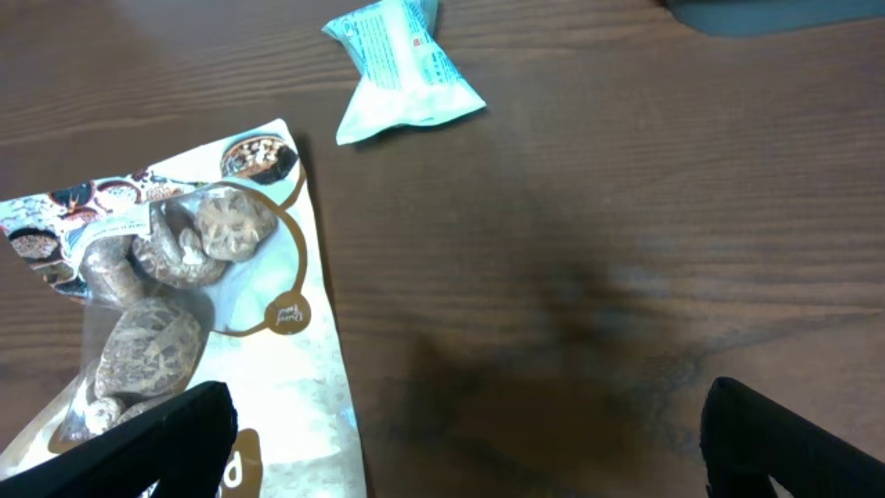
Relative to the mushroom snack pack near [176, 244], the teal snack pack near [412, 91] is on the right in the image.
The mushroom snack pack near [176, 244] is the target; the vertical direction the teal snack pack near [412, 91] needs to travel in the image is down.
